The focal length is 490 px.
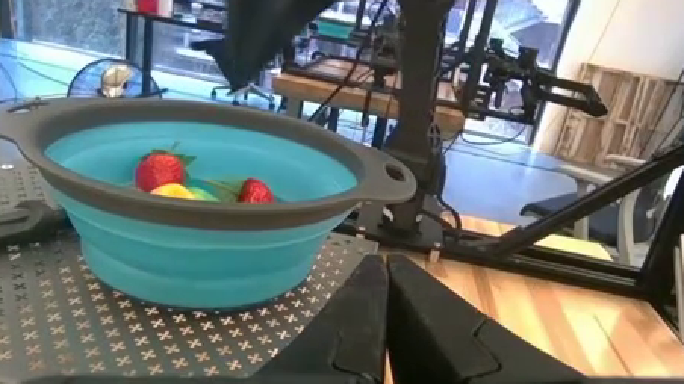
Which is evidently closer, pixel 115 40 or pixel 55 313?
pixel 55 313

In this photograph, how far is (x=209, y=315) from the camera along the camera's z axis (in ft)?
0.880

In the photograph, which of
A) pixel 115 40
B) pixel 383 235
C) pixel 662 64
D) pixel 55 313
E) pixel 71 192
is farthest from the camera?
pixel 115 40

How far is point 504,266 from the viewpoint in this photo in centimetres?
68.9

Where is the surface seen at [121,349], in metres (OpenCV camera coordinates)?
(-0.105, 0.075, 0.233)

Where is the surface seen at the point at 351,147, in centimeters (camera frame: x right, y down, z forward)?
(0.7, -3.1, 34.3)

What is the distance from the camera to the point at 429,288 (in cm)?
8.6

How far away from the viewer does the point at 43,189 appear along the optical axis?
1.215 feet

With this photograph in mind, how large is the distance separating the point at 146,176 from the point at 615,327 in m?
0.568

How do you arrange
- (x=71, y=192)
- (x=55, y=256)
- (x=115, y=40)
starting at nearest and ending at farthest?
(x=71, y=192) → (x=55, y=256) → (x=115, y=40)

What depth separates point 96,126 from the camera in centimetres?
32.6

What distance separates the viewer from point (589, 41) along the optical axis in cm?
375.3

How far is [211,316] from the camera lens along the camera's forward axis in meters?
0.267

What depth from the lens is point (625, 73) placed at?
3779mm

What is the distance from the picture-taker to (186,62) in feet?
12.656

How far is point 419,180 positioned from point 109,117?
41.7cm

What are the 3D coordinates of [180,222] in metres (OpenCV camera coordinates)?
(-0.070, 0.013, 0.214)

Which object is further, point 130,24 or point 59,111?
point 130,24

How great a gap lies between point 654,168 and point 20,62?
15.171 ft

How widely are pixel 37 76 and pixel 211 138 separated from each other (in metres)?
4.108

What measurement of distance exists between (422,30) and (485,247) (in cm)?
32.2

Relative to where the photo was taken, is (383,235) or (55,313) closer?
(55,313)

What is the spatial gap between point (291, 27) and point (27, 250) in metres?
0.206
